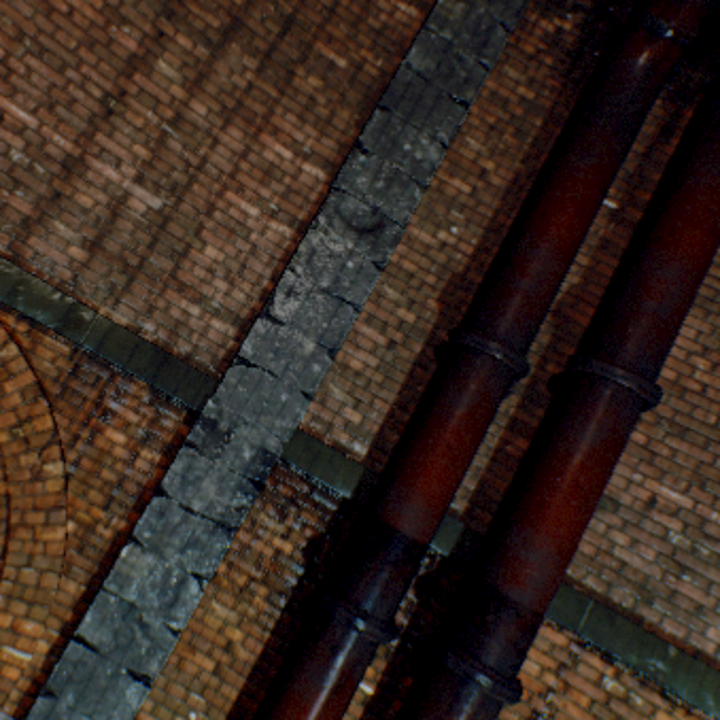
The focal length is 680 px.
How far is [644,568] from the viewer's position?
17.9 feet

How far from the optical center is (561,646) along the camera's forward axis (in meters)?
5.40

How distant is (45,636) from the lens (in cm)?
490

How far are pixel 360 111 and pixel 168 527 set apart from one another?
11.8ft

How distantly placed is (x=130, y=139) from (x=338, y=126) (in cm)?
170

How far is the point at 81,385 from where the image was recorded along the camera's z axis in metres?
4.85

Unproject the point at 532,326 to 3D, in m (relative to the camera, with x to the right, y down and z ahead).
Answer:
(1.20, -0.27, 5.14)

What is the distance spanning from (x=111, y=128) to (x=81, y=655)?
12.5ft

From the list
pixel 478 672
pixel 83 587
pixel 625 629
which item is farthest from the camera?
pixel 625 629

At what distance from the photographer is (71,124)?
457 centimetres

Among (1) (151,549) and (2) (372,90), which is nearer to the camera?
(1) (151,549)

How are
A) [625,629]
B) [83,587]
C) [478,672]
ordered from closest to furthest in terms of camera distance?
[478,672], [83,587], [625,629]

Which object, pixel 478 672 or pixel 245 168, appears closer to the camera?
pixel 478 672

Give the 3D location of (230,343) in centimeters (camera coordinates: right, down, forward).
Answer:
(-103, -14, 524)

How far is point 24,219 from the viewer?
178 inches

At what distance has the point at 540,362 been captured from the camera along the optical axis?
5.69m

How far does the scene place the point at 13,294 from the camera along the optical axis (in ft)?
14.7

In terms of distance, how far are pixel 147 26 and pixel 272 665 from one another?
16.1ft

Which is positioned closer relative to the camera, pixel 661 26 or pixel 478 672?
pixel 478 672

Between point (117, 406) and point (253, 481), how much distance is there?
1.17m

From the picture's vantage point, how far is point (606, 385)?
16.4ft

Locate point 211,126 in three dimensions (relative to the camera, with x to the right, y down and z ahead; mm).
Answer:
(-1173, -1841, 5067)

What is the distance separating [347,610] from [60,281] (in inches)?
120
